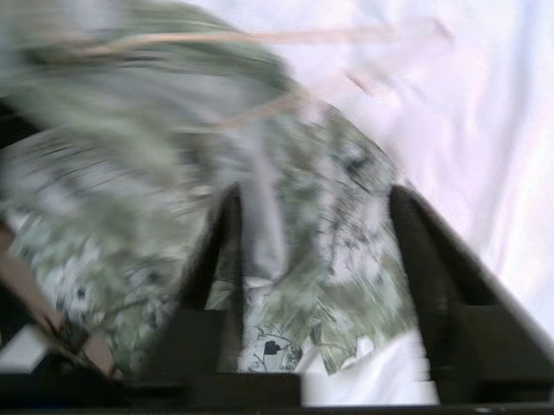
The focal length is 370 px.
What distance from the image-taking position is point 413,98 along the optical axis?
1.220 feet

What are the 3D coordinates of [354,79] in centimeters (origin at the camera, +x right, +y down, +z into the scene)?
(8.3, -13.7, 39.5)

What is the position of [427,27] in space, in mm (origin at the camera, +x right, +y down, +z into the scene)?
(152, -182, 371)

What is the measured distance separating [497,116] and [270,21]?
0.274m

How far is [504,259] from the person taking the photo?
0.323 m

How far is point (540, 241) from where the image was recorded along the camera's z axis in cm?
31.4

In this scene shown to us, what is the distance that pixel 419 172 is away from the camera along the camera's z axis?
361mm

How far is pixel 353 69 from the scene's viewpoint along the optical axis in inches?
15.60

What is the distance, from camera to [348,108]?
0.391 meters

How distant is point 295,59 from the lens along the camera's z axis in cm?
42.6

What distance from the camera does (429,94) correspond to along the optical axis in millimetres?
367

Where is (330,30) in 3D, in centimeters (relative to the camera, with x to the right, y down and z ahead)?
(6.0, -19.6, 41.1)

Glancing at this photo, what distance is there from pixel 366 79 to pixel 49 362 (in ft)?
1.827

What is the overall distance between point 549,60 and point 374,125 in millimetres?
161

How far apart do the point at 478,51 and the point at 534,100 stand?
7.0 centimetres

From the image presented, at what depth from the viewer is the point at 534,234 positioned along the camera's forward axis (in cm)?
31.6

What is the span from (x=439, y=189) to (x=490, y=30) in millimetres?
157
